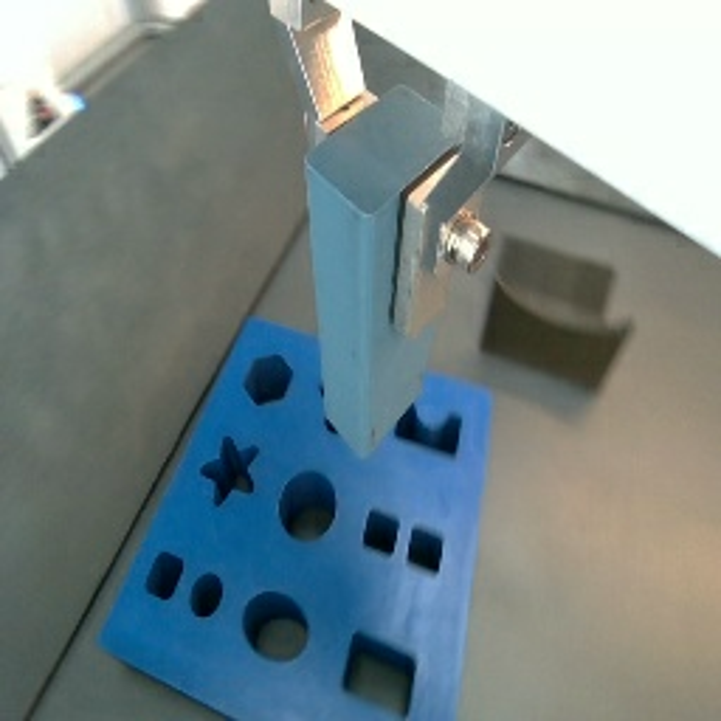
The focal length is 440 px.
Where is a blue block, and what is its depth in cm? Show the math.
Location: (283, 575)
Edges: (167, 495), (469, 587)
Apparent size = sqrt((469 - 167)^2 + (587 - 495)^2) = 316 px
Actual size: about 22.5 cm
Depth = focal length * actual size / apparent size = 440 * 22.5 / 316 = 31.3 cm
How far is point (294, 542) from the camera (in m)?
0.315
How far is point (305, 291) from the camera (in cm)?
50.4
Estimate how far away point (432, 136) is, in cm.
12.6
